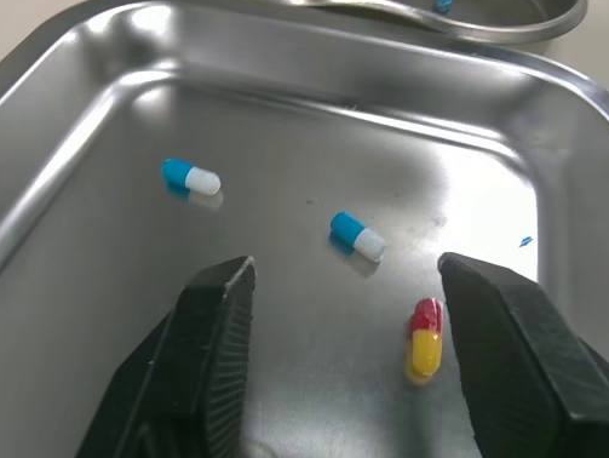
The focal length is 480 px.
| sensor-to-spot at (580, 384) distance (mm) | 57 |
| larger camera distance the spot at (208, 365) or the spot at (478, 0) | spot at (478, 0) |
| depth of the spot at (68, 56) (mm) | 166 |
